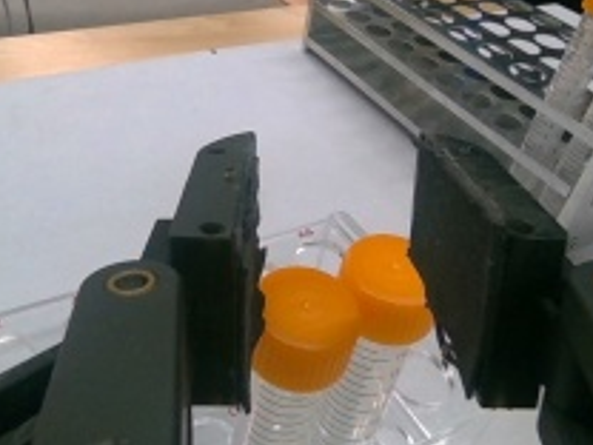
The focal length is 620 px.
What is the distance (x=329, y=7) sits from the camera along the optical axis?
0.427 m

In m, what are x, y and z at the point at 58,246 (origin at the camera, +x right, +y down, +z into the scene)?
(-0.108, 0.011, 0.278)

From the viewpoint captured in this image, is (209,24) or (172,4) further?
(172,4)

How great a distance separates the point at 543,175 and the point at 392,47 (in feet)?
0.432

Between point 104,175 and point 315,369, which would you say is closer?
point 315,369

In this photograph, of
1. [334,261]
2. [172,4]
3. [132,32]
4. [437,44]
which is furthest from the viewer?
[172,4]

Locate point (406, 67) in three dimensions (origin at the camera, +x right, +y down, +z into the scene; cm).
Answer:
(6.7, -9.5, 37.6)

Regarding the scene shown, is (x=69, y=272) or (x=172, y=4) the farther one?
(x=172, y=4)

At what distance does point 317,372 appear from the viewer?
0.111 m

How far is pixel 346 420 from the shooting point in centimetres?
14.2

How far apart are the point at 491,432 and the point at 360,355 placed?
0.141 m

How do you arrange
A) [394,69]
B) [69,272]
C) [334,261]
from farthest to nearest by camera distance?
[394,69]
[69,272]
[334,261]

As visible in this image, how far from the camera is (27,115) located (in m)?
0.351

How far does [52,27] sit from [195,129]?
1.759 m

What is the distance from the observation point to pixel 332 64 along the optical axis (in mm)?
436

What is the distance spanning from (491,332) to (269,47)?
0.414m

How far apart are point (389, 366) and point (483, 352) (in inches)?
2.04

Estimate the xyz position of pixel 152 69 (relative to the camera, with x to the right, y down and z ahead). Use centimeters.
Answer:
(-9.8, -10.4, 41.3)

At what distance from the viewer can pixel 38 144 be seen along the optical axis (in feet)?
1.091

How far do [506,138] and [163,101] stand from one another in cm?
20.4

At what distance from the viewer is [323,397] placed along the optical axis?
0.128m

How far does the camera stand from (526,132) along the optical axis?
32.2cm

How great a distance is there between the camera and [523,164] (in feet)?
1.048
